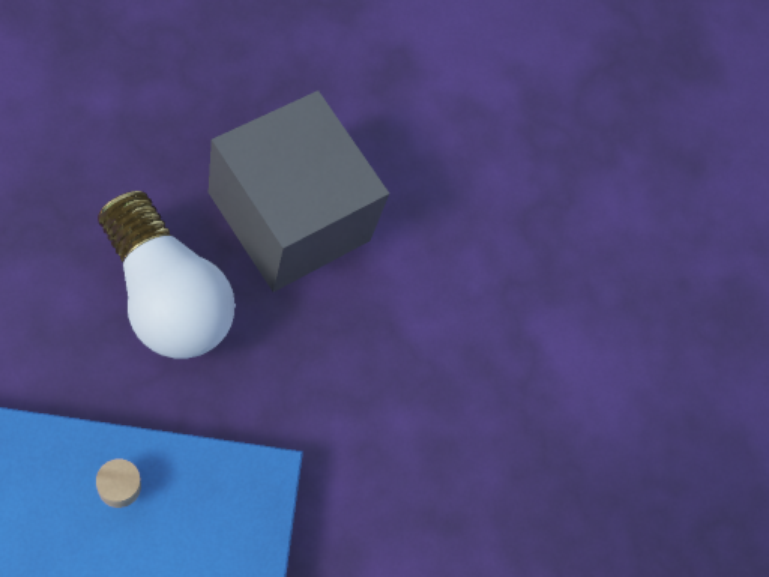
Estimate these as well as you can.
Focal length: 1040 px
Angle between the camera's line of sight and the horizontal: 65 deg
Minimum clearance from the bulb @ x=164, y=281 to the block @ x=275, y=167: 12 mm
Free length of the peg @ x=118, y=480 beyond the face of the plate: 8 mm
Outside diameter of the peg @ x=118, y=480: 9 mm
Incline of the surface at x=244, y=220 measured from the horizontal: 90 deg
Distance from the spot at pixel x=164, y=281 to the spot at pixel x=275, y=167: 39 mm
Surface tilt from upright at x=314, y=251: 0 deg
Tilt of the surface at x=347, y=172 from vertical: 90 deg
